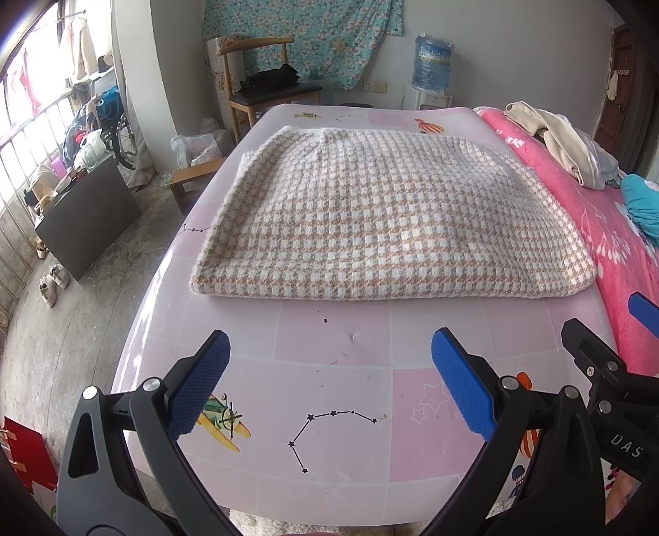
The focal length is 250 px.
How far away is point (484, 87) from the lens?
4.356 feet

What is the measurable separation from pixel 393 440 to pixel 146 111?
1808mm

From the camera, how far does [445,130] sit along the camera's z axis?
49.5 centimetres

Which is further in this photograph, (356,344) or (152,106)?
(152,106)

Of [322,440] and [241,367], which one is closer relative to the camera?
[322,440]

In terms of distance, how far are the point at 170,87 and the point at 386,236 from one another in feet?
5.207

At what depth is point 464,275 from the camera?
0.206 m

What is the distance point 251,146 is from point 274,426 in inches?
18.33

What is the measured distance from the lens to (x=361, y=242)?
241 mm

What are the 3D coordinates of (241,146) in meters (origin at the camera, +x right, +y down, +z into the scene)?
(-0.182, -0.235, 0.452)

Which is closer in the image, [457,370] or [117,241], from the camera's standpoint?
[457,370]

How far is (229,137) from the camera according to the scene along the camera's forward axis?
4.526 feet

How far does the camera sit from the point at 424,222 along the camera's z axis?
0.230m

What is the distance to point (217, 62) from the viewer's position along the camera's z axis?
43.52 inches

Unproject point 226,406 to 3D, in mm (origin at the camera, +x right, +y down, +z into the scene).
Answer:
(-86, 118, 171)

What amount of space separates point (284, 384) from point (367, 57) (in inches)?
73.57

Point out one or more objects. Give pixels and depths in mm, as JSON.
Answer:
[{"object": "pink mat", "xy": [329, 473], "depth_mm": 139}, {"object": "checked garment", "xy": [387, 222], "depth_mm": 241}]

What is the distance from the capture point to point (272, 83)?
1013mm
